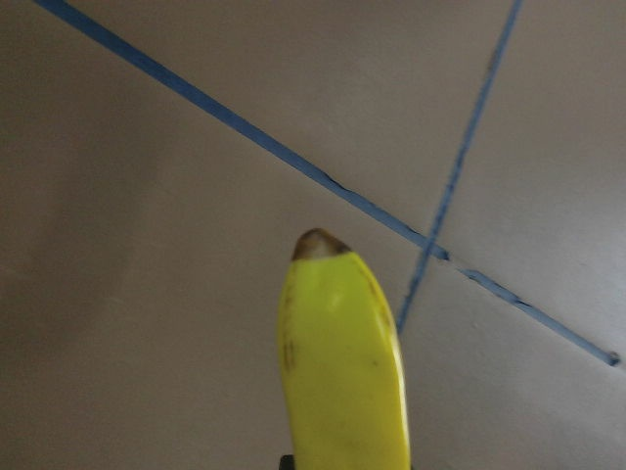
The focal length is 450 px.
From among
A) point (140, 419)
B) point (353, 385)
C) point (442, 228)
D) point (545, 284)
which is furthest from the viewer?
point (545, 284)

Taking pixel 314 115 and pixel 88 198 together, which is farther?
pixel 314 115

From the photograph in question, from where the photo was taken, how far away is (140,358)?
30.9cm

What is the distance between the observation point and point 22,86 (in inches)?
10.36

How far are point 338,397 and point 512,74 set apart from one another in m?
0.47

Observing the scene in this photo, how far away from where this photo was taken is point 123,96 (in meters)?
0.29

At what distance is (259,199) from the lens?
1.121 feet

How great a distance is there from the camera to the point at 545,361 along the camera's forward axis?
20.99 inches

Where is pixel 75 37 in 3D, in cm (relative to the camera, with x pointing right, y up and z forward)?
(-14.4, 12.1, 27.5)

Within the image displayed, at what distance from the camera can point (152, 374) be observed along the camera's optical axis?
1.031ft

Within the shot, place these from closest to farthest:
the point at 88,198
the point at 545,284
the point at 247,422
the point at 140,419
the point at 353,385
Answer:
the point at 353,385, the point at 88,198, the point at 140,419, the point at 247,422, the point at 545,284

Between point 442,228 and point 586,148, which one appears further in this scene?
point 586,148

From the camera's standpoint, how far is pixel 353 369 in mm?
117

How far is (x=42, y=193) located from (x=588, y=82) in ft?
1.93

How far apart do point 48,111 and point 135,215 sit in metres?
0.08

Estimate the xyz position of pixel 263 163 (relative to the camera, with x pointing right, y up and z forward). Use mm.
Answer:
(-37, 56, 341)

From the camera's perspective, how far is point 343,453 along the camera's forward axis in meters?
0.12

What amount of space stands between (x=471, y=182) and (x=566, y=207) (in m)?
0.17

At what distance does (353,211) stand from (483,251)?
0.17 m

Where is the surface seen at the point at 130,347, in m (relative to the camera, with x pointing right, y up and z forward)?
(-0.123, -0.074, 0.306)

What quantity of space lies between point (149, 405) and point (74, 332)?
0.238 feet

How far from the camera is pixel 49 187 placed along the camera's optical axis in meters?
0.27

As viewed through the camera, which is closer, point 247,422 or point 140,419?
point 140,419
